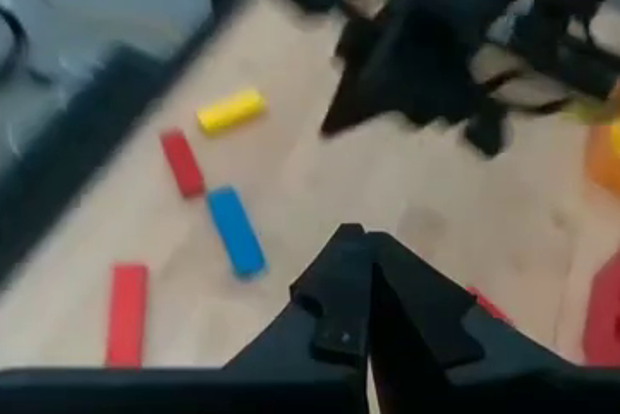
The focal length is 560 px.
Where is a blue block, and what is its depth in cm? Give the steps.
Position in the image: (224, 205)
Opposite edges: (219, 189), (253, 275)
Span in the image = sqrt((253 - 219)**2 + (275 - 189)**2) = 92 px
Physical span ~ 9.6 cm
Distance from the camera = focal length * physical span / span in the image = 560 * 9.6 / 92 = 58.4 cm
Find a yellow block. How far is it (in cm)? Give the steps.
Position in the image: (236, 109)
Opposite edges: (201, 124), (261, 97)
Span in the image = sqrt((261 - 201)**2 + (124 - 97)**2) = 66 px
Physical span ~ 7.4 cm
Distance from the camera = focal length * physical span / span in the image = 560 * 7.4 / 66 = 62.8 cm
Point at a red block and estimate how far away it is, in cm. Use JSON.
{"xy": [174, 143], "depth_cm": 59.0}
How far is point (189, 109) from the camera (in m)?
0.632
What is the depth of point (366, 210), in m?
0.600
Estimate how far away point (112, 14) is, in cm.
176.6
